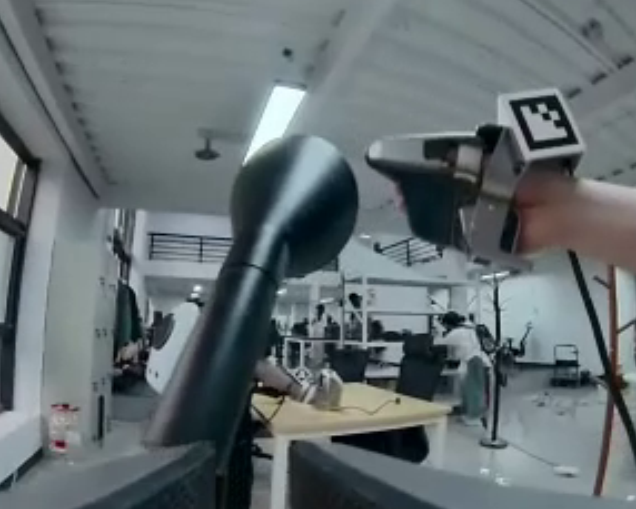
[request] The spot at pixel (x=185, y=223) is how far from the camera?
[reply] Roughly 4.95 m
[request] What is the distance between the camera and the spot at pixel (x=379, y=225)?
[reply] Roughly 4.84 m
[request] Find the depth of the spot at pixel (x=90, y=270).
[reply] Roughly 2.34 m
